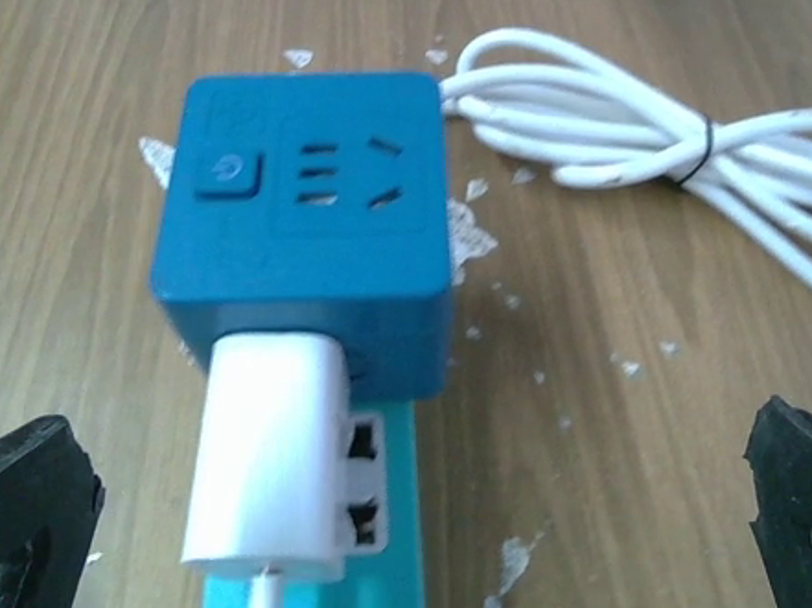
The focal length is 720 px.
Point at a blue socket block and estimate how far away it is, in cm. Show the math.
Pixel: (308, 222)
Edge pixels: (159, 237), (448, 237)
Apparent size = 448 - 159 = 289 px
Actual size ≈ 5.7 cm
Depth = focal length * actual size / apparent size = 720 * 5.7 / 289 = 14.2 cm
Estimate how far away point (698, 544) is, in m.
0.196
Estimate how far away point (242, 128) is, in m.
0.159
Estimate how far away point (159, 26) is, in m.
0.313
